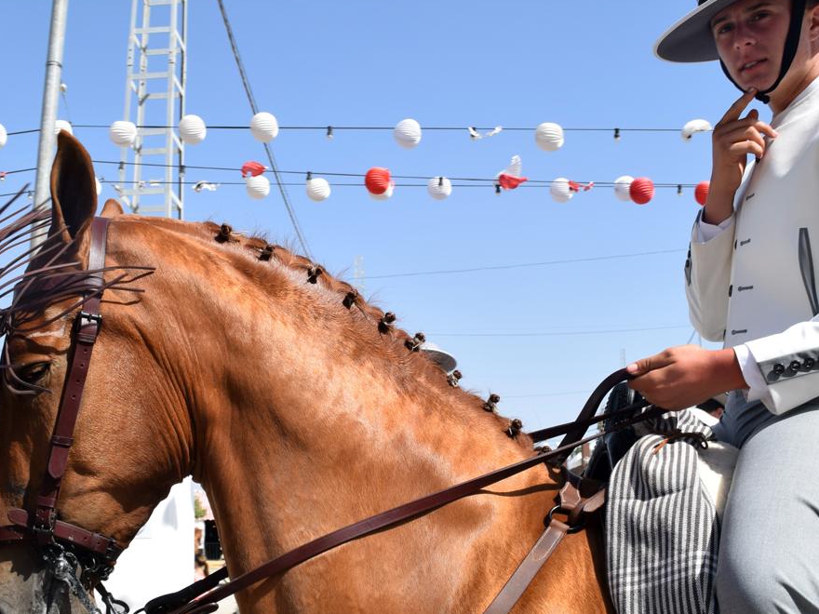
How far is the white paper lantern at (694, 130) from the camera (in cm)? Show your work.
Endpoints: (681, 137), (710, 123)
Real size ≈ 39.3 cm
Size in the image = √((710 - 681)² + (137 - 123)²) = 32 px
Focal length ≈ 820 px
Depth = focal length × real size / size in the image = 820 × 39.3 / 32 = 1007.1 cm
